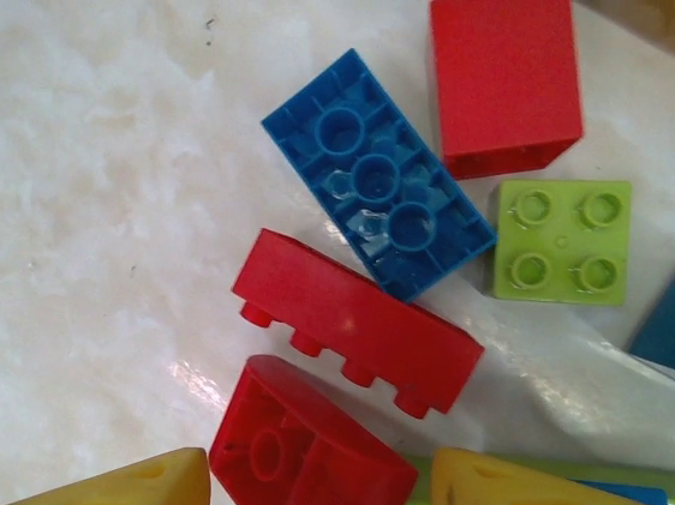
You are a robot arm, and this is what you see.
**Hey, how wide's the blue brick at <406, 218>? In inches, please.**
1.2 in.

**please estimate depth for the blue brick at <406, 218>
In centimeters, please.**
12.7 cm.

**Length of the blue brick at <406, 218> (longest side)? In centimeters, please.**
6.3 cm.

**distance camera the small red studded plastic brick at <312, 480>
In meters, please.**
0.106 m.

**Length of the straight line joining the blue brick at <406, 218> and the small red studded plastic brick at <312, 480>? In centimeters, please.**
7.0 cm.

